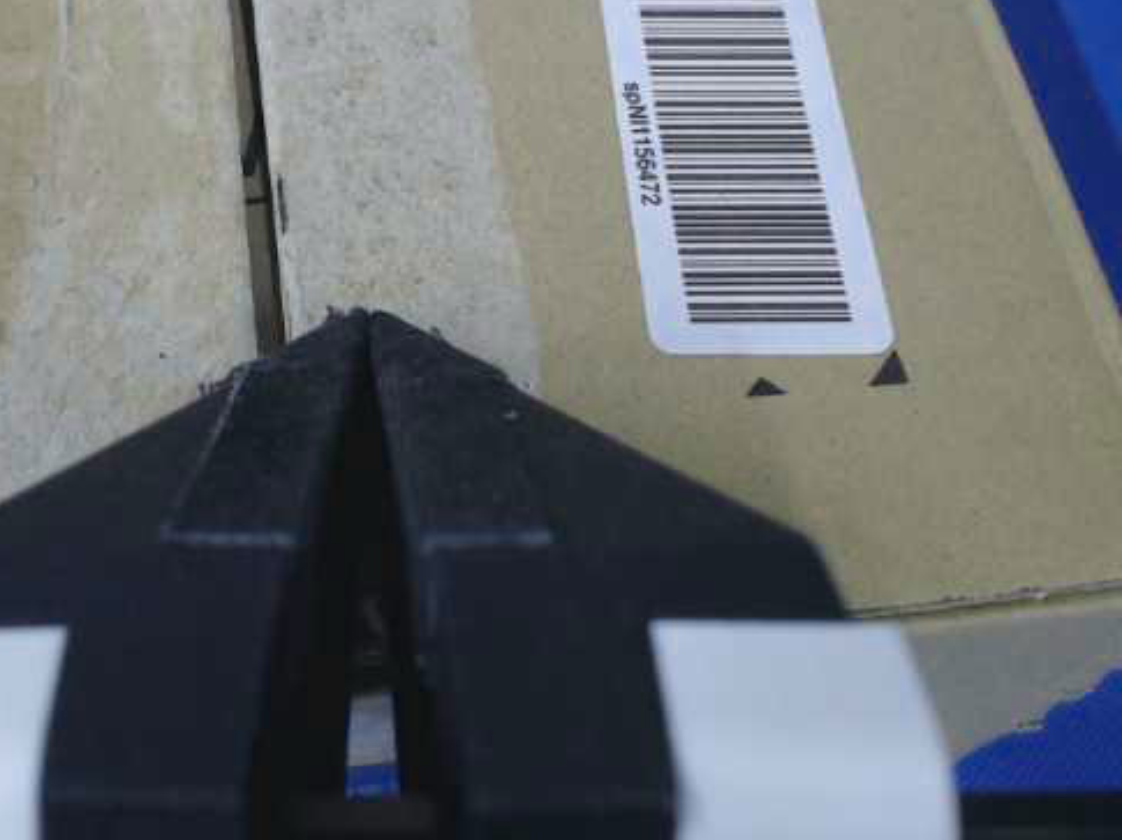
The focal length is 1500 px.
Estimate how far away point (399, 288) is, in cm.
16.4
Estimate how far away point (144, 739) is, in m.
0.079
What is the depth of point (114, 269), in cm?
16.6
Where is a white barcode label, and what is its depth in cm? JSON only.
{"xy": [755, 244], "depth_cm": 16.9}
